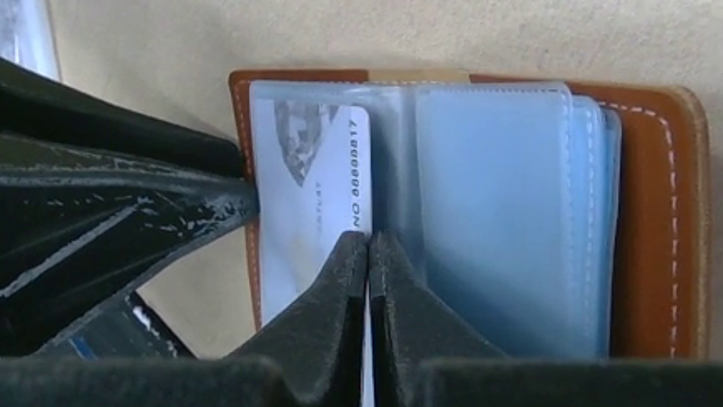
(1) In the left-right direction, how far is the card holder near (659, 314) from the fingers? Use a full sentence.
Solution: To line the gripper up with the card holder near (659, 314), it needs to move 4.4 cm right.
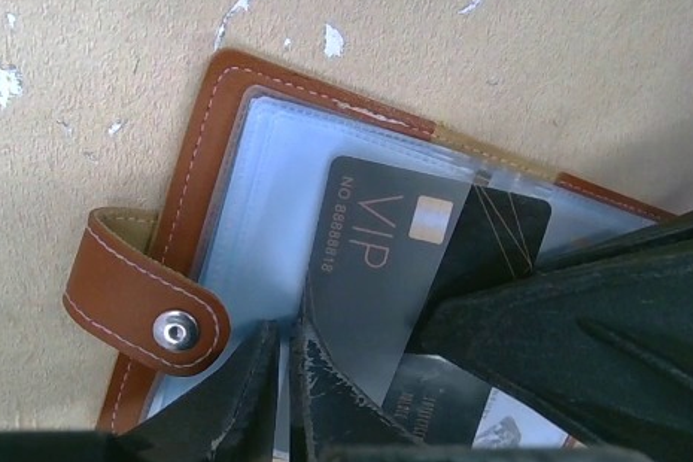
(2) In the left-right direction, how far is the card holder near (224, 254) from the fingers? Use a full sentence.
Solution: To line the gripper up with the card holder near (224, 254), it needs to move 1.3 cm left.
